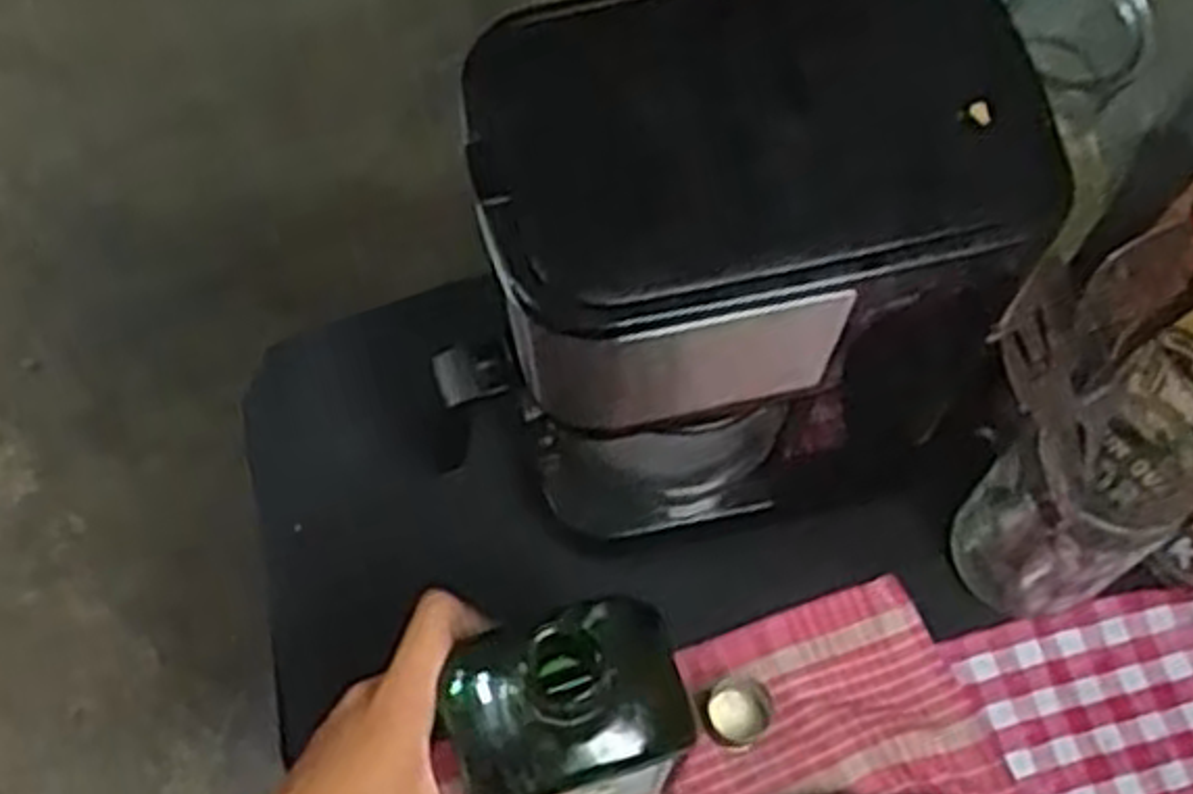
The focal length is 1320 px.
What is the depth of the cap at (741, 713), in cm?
63.7
